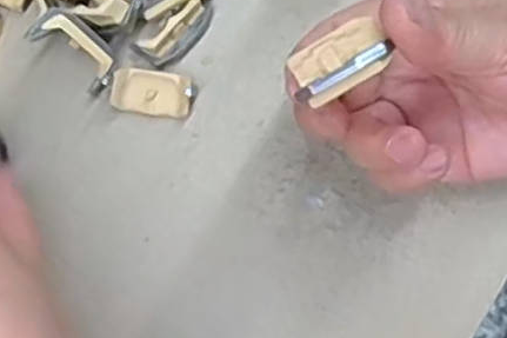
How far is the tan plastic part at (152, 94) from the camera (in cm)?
32.7
